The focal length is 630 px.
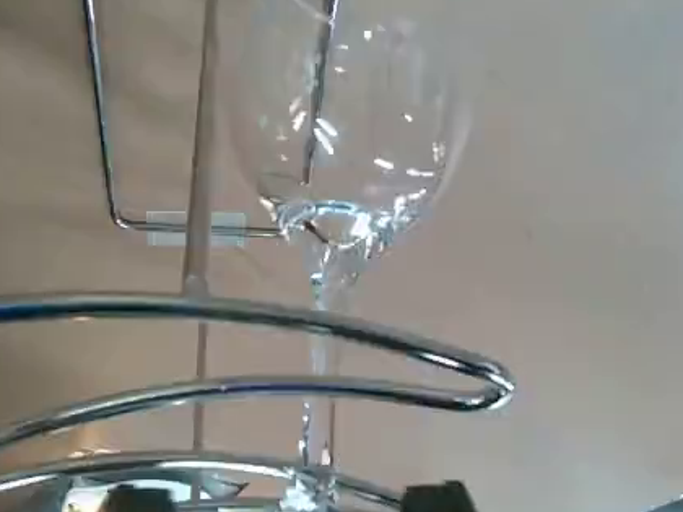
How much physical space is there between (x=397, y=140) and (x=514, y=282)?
0.569ft

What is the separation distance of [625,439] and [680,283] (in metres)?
0.284

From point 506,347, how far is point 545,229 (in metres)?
0.142

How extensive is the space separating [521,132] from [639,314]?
0.808ft

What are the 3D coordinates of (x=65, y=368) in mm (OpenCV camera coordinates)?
(-229, 93, 513)

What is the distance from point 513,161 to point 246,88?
175mm

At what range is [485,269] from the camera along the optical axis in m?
0.481

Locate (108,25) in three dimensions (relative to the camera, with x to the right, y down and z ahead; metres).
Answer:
(-0.116, -0.114, 0.319)

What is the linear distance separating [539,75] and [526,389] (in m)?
0.350

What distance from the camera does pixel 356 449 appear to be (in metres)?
0.670

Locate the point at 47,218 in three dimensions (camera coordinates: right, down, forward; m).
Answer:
(-0.188, -0.024, 0.401)

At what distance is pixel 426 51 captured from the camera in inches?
13.70

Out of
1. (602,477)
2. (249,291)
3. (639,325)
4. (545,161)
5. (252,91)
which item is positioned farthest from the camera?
(602,477)

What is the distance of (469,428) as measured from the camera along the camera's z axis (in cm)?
66.1

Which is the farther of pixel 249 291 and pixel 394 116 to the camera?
pixel 249 291

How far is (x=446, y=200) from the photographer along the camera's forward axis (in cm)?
42.7

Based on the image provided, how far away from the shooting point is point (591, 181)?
427 millimetres

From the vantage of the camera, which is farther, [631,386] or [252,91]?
[631,386]

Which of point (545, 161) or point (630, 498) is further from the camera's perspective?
point (630, 498)

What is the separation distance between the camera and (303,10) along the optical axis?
1.062ft

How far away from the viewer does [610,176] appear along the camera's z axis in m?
0.426

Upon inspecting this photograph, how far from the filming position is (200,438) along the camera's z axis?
0.613m

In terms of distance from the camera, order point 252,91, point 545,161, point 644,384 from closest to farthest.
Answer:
point 252,91 < point 545,161 < point 644,384
